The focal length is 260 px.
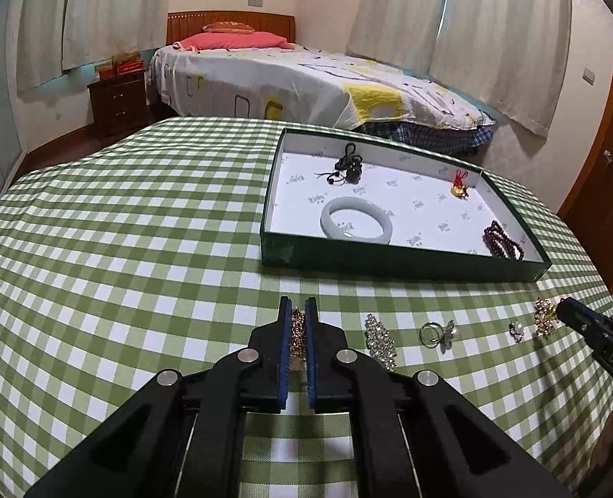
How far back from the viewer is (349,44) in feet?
5.552

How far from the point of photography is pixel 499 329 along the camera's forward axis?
0.179 metres

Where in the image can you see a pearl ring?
(438, 334)

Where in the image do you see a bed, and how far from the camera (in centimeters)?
(298, 78), 53.5 centimeters

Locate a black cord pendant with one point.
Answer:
[349, 164]

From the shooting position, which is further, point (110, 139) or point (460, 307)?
point (110, 139)

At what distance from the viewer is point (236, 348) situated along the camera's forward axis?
14.8 cm

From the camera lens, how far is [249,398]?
0.062m

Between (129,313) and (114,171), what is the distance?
9.01 inches

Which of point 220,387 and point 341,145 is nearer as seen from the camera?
point 220,387

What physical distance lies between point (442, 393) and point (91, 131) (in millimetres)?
2569

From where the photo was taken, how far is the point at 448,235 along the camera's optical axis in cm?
26.1

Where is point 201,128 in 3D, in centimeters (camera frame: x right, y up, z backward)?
(-19.6, 22.5, -42.2)

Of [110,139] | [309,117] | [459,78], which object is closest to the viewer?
[309,117]

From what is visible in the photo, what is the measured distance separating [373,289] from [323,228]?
7.1cm

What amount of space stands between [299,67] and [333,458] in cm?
77.1

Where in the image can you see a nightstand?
(117, 100)

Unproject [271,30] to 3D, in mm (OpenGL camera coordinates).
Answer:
(-340, 2226, -1937)

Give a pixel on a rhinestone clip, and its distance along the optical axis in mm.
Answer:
[380, 340], 159 mm

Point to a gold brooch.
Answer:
(544, 316)

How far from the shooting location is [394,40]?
1.377 meters

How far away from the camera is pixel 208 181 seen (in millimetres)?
267

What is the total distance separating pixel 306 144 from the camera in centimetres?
33.2
